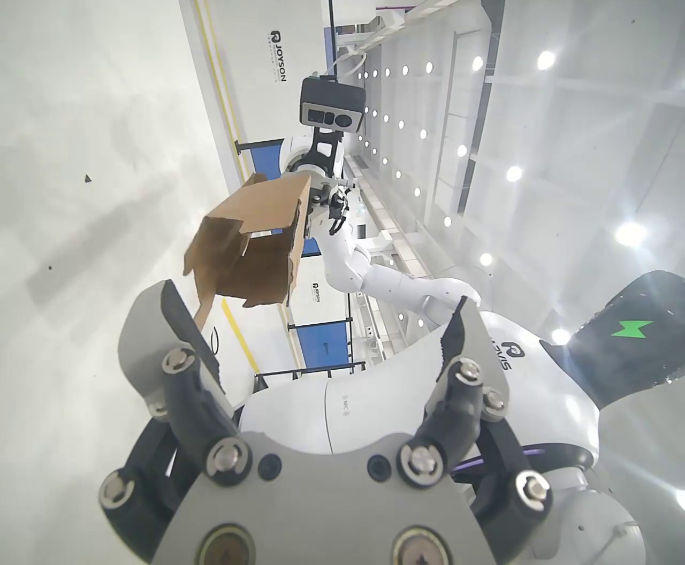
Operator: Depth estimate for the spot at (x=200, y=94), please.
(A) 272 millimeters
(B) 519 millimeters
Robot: B
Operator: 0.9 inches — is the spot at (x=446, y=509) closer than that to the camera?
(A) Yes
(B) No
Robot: B
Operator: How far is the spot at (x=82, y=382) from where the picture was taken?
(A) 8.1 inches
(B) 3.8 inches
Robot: A
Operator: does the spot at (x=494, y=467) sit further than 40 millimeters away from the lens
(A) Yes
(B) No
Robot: A
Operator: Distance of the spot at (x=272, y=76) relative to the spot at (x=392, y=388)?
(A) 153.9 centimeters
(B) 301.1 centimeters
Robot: B
